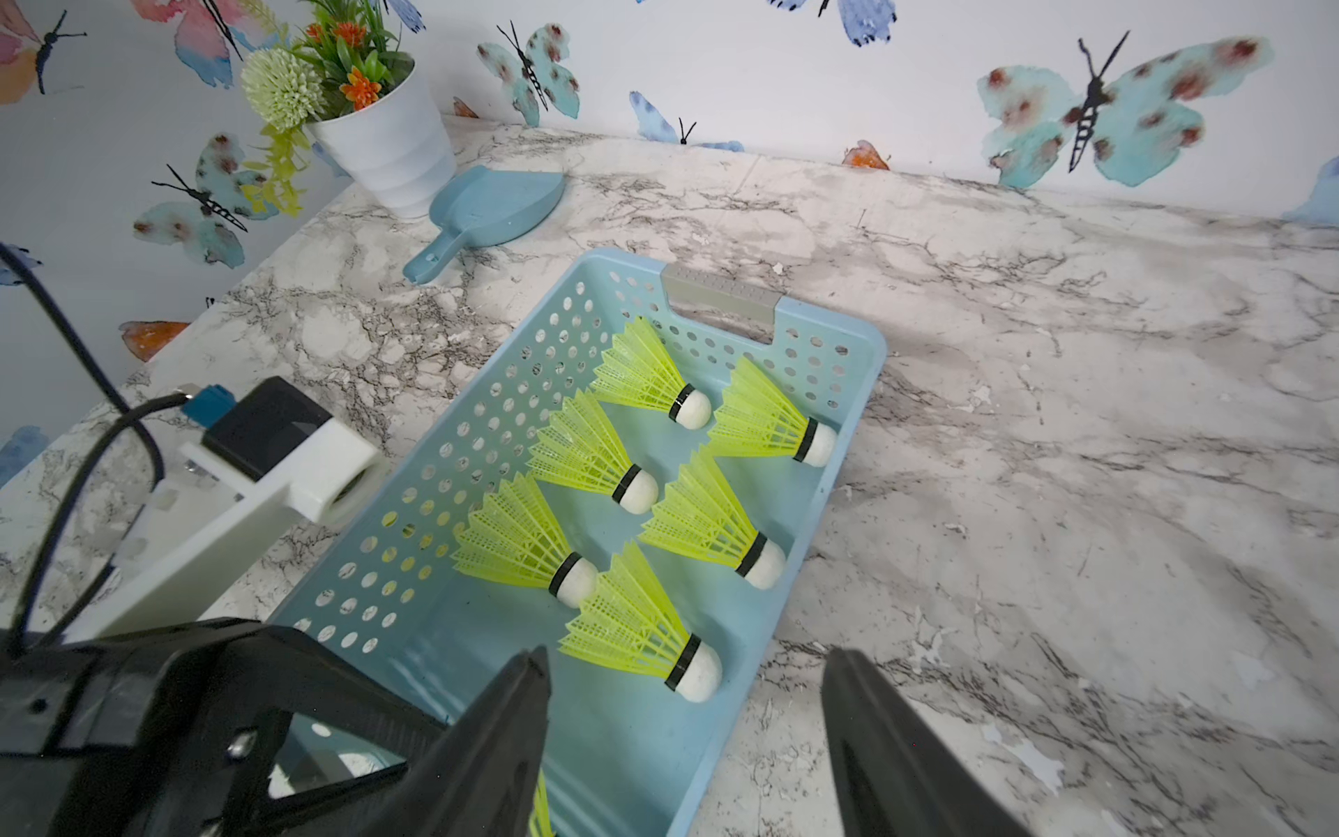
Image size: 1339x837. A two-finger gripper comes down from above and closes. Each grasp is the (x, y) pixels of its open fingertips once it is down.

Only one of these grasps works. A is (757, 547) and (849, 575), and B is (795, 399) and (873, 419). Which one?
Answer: A

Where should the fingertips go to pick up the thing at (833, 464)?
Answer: [[769, 554], [828, 585]]

